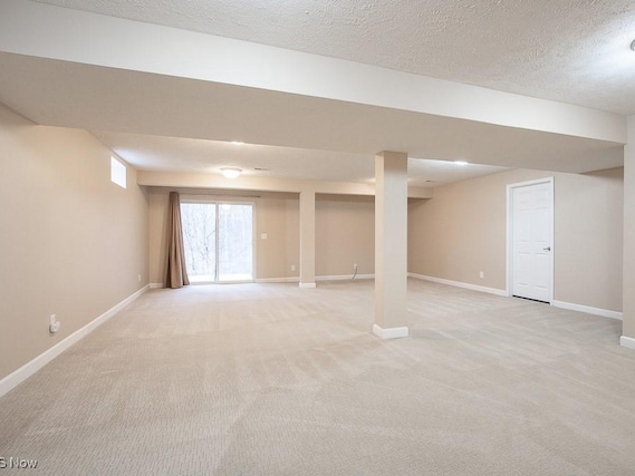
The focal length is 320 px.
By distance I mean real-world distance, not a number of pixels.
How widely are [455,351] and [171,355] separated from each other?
269 centimetres

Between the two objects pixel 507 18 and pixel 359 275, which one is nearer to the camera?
pixel 507 18

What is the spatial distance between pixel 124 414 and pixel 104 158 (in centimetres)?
341

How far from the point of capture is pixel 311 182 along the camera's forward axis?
715 cm

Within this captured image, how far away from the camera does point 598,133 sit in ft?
9.58

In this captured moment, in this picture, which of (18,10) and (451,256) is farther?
(451,256)

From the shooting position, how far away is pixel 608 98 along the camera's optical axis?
2.66 meters

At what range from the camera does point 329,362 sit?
2788 millimetres

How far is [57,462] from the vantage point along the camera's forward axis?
5.28 ft

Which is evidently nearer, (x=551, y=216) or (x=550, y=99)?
(x=550, y=99)

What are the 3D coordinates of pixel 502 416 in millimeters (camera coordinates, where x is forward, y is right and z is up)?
(1898, 1140, -1096)

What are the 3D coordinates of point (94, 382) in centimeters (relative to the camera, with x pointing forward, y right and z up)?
(247, -166, -109)

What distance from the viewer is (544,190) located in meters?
5.21

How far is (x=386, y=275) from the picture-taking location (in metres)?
3.44

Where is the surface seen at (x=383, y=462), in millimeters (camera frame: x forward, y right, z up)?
(1547, 327, -1101)

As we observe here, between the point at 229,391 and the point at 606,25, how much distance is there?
10.7ft

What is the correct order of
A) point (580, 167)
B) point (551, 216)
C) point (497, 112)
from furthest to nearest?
1. point (551, 216)
2. point (580, 167)
3. point (497, 112)

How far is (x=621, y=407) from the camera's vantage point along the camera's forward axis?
6.43ft

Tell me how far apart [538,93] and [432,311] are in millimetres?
3101

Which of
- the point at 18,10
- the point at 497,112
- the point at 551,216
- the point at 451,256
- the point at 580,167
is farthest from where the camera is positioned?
the point at 451,256

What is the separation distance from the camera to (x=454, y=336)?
350 centimetres

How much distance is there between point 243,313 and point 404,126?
333 cm

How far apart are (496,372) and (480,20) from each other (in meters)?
2.50
